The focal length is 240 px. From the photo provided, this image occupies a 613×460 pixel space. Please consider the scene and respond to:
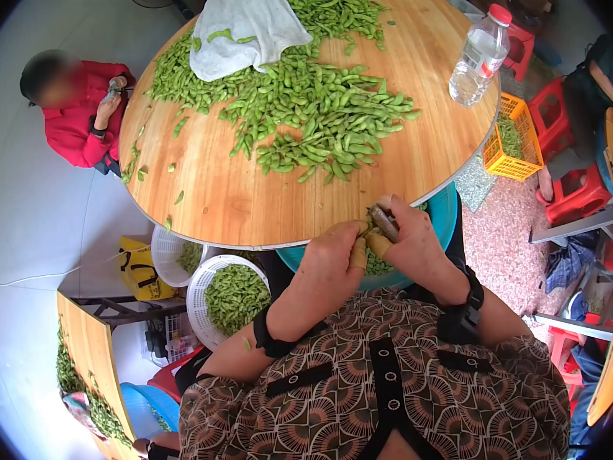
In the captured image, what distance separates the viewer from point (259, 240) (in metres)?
0.37

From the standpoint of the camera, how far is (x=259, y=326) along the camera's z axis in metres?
0.26

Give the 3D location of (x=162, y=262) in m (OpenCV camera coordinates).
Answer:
(-0.748, 0.173, 1.062)

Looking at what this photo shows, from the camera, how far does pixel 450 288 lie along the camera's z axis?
226 millimetres

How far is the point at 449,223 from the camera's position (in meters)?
0.42

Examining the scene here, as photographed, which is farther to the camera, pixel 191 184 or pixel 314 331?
pixel 191 184

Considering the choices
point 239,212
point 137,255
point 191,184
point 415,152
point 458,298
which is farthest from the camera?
point 137,255

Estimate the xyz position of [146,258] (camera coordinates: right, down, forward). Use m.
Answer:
(-0.824, 0.153, 1.014)

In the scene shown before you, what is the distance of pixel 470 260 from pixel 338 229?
3.320 feet

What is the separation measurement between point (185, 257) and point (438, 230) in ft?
3.95

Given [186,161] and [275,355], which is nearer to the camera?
[275,355]

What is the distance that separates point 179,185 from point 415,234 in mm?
438

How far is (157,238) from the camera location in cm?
107.5

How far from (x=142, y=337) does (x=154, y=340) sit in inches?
4.50

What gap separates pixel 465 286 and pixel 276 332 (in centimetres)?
22.5

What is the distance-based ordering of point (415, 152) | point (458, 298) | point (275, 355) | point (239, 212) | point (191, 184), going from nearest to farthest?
point (458, 298)
point (275, 355)
point (415, 152)
point (239, 212)
point (191, 184)

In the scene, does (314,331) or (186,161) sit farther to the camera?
(186,161)

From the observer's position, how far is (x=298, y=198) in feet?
1.20

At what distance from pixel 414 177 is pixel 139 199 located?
580 mm

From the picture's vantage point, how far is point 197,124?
0.45m

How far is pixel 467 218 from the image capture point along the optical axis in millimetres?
946

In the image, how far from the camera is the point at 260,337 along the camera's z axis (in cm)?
25.4

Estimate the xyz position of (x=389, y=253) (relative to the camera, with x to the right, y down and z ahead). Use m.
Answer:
(0.092, 0.026, 0.249)
